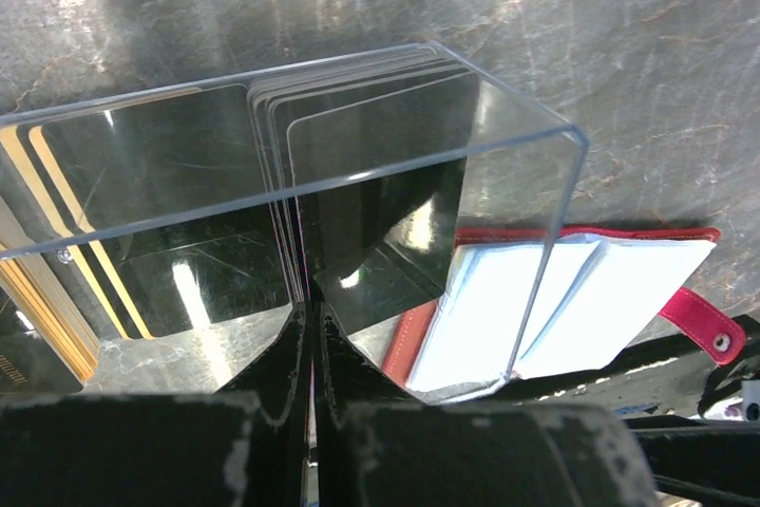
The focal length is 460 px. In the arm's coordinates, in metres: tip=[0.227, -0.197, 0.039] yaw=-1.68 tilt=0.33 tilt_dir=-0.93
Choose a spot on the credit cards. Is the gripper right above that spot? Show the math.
Credit cards: at (2, 275)
Going straight down, the gripper lands at: (298, 267)
Gap right in the image ≈ -0.096 m
Gap up in the image ≈ 0.011 m
Image right, in the arm's axes = (cos(yaw), sin(yaw)) = (cos(-1.68), sin(-1.68)) = (-0.109, -0.994)
Image up, in the arm's axes = (-sin(yaw), cos(yaw)) = (0.994, -0.109)
Move = gap right × image right + gap up × image up = -0.096 × (-0.109, -0.994) + 0.011 × (0.994, -0.109) = (0.021, 0.094) m
Goal = tip + move = (0.227, -0.197) + (0.021, 0.094) = (0.248, -0.103) m
Length of the move = √(0.021² + 0.094²) = 0.096 m
Lined up (within 0.02 m)? 0.096 ≥ 0.02, so no
